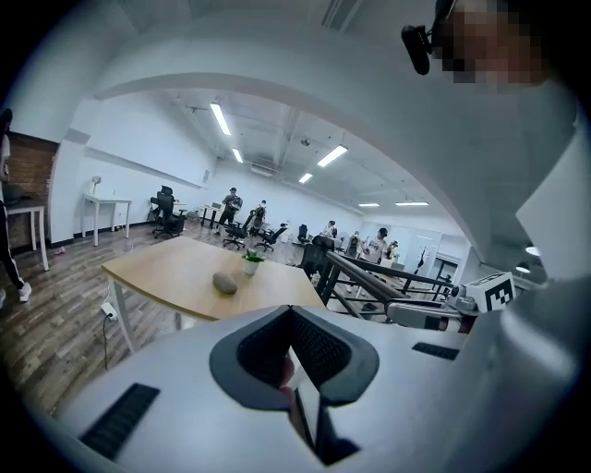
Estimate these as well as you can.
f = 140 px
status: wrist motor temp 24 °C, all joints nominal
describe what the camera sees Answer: A fisheye view over a gripper shows a wooden-topped table in a bright, open office, with people, desks and black chairs in the background.
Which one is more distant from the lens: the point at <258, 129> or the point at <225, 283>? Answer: the point at <258, 129>
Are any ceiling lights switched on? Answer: Yes, several ceiling lights are on.
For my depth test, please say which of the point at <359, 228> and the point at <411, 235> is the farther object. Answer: the point at <359, 228>
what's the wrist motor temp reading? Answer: The wrist motor temp is 24 °C.
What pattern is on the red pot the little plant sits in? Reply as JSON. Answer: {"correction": "The plant's pot is white, not red.", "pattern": null}
